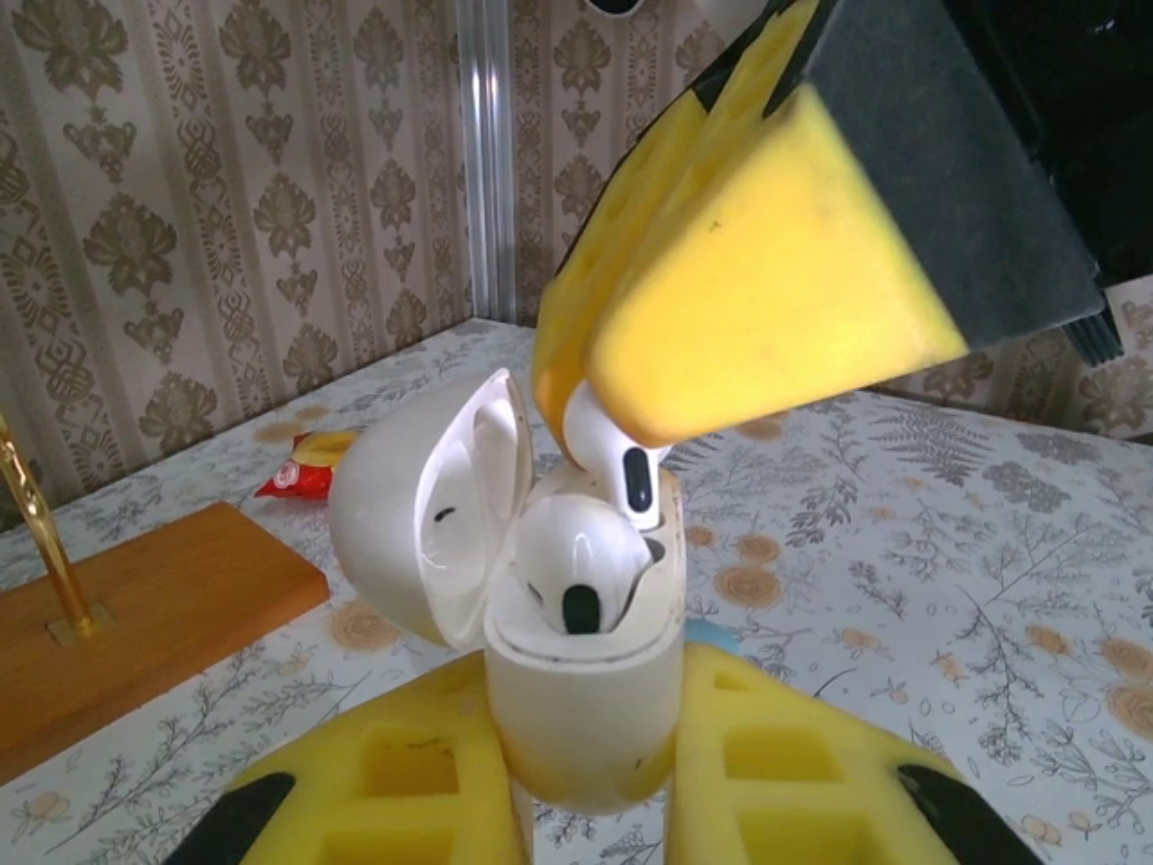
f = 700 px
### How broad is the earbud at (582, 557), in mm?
13mm

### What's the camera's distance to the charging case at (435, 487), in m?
0.069m

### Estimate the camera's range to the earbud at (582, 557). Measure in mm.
66mm

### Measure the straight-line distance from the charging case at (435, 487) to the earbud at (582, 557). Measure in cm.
1.6cm

